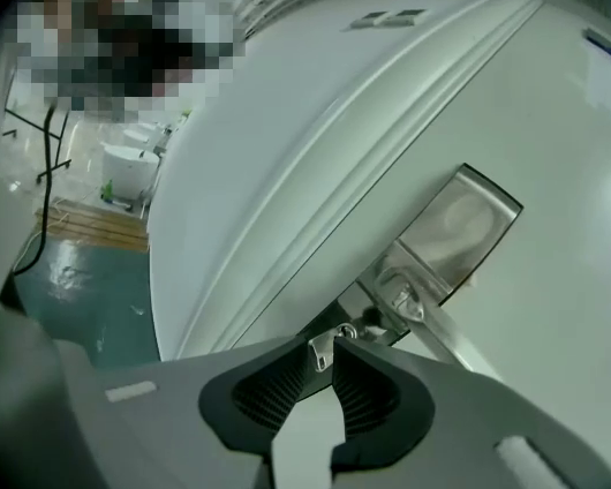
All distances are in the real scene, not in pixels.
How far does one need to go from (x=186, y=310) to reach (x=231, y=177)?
346 millimetres

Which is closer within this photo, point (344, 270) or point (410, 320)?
point (410, 320)

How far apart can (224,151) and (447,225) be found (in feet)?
1.762

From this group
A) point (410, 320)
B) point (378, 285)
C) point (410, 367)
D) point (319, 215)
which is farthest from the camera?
point (319, 215)

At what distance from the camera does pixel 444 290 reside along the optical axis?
0.106 m

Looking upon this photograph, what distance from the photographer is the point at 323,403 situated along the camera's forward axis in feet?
0.523

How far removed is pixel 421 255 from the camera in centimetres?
12.3

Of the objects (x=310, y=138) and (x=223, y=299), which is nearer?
(x=310, y=138)

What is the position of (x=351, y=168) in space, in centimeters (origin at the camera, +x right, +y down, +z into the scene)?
(4.9, -8.4, 18.1)

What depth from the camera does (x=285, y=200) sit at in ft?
0.714

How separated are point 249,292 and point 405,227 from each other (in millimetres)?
221

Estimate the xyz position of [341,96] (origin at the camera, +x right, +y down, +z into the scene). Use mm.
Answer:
(43, -193, 185)

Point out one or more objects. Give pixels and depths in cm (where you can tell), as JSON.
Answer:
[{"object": "small silver key", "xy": [321, 350]}, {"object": "plate", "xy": [462, 231], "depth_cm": 10.6}]

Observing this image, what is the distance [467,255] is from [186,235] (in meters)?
0.601

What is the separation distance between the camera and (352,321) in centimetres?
15.2

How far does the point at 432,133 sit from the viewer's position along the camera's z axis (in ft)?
0.449

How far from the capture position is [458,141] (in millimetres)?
120

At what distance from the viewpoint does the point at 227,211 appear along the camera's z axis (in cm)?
33.0
